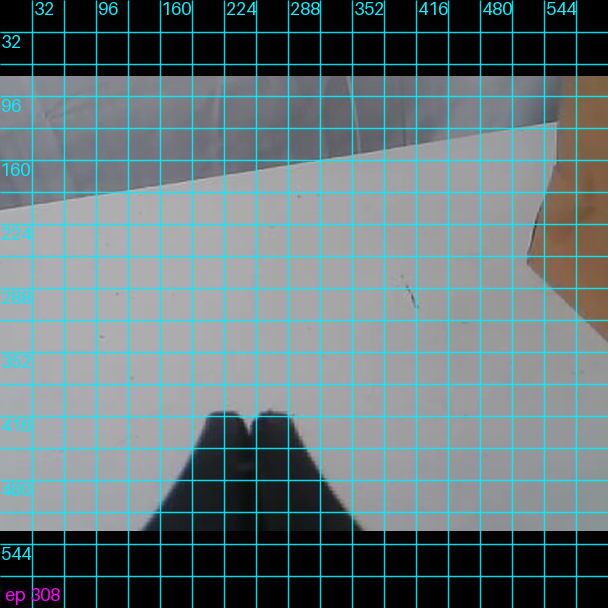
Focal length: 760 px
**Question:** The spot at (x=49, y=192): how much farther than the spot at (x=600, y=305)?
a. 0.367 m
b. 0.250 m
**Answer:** a

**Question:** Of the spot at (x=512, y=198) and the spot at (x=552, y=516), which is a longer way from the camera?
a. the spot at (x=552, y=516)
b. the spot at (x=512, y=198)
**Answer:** b

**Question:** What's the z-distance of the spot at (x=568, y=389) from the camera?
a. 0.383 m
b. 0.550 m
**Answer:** a

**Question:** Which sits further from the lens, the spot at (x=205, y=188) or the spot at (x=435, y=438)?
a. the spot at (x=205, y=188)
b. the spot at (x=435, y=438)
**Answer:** a

